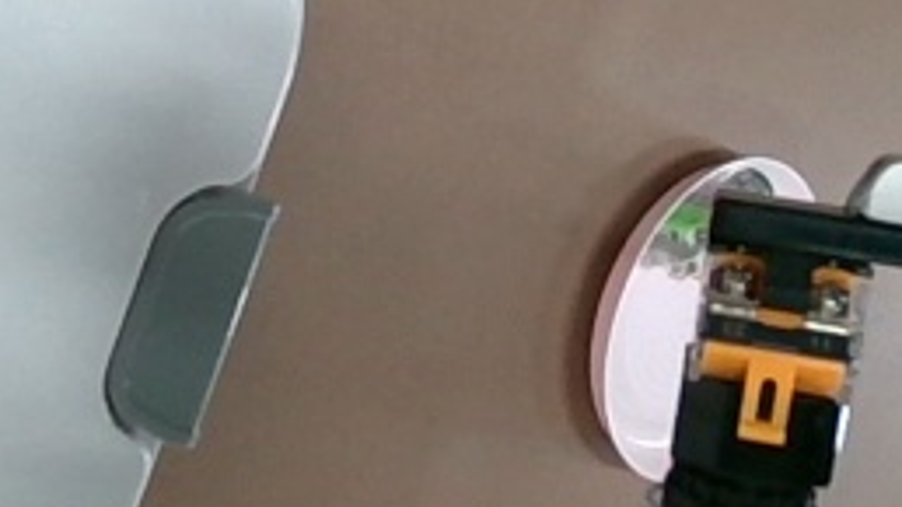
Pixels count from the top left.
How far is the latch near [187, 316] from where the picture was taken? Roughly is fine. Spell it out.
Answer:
thirty-three centimetres
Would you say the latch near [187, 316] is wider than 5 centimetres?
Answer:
no
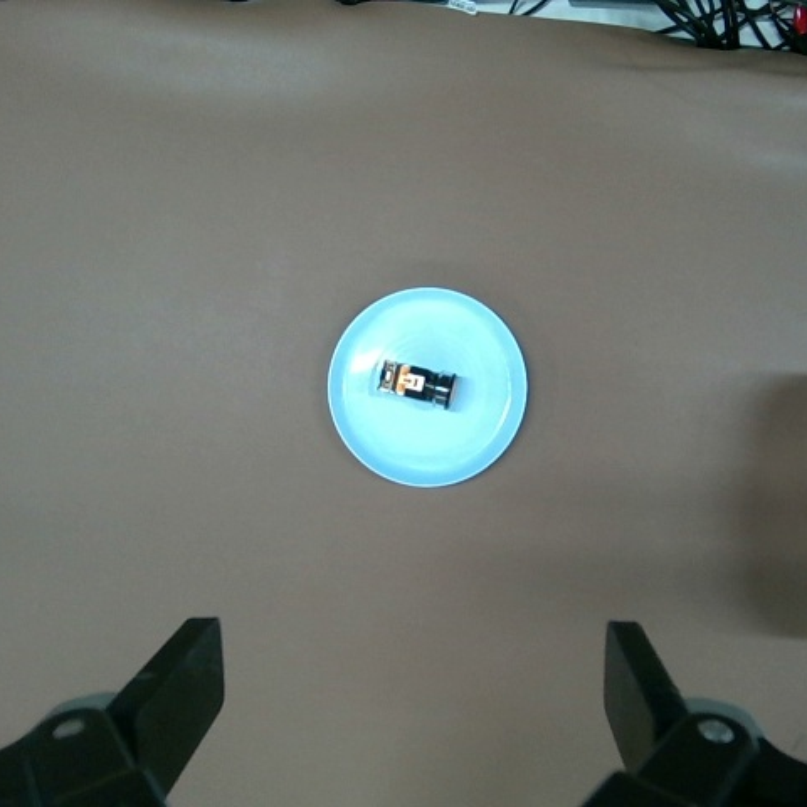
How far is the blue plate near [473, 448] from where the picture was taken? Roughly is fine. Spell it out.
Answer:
sixty-two centimetres
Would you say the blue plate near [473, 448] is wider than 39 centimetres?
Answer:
no
